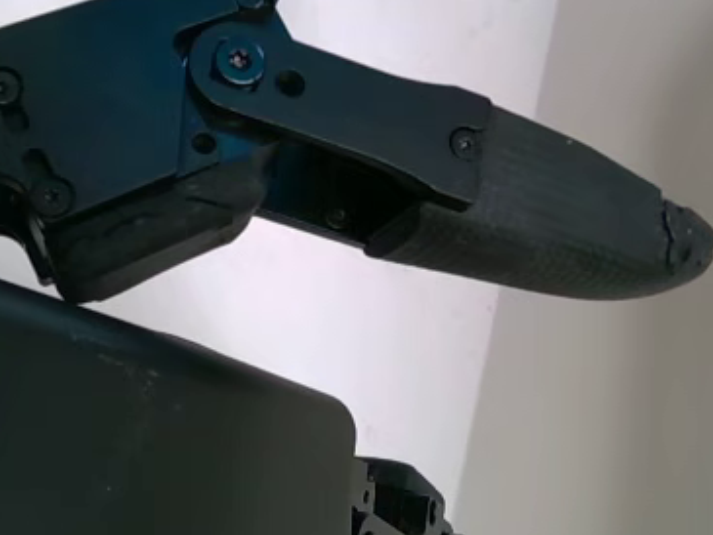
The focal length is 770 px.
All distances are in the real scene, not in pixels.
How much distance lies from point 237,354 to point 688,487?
651 millimetres

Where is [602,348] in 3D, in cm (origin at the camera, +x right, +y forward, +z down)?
(29.9, 97.6, 9.8)

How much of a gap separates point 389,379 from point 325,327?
0.106 meters

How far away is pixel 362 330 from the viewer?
1.609 feet

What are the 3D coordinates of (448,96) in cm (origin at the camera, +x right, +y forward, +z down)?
(1.2, 9.9, -2.2)

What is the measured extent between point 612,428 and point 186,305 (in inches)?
27.71

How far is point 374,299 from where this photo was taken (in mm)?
503

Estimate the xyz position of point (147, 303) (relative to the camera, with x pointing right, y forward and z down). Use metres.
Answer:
(-0.086, 0.310, 0.015)

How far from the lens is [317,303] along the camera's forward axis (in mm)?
437

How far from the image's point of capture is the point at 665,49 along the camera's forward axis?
1.292 metres

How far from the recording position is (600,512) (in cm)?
86.3

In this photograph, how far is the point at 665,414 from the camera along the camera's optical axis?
2.962ft

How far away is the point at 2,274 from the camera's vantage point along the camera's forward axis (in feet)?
0.805

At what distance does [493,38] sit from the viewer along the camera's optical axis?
739 millimetres

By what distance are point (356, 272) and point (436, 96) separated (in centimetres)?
38.1

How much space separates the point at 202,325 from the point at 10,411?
29.0 centimetres

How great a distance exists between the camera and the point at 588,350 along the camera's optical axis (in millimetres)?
981
